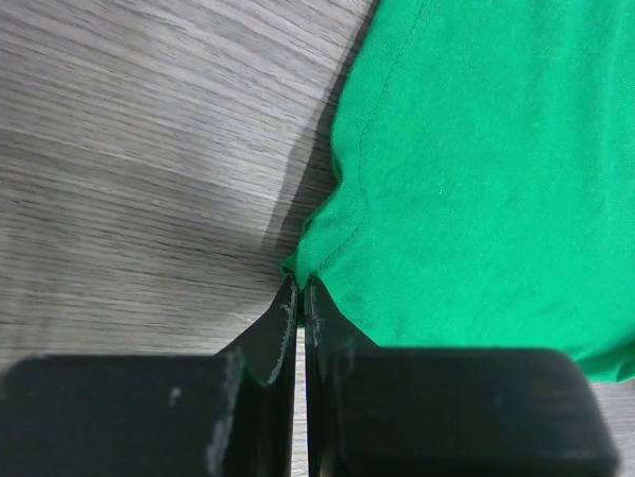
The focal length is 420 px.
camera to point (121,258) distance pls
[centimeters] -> 12.1 cm
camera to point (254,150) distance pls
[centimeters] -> 12.9 cm
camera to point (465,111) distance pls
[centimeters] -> 16.3 cm
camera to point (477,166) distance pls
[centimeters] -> 17.5 cm
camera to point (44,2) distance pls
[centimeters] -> 9.5 cm
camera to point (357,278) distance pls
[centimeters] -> 16.1 cm
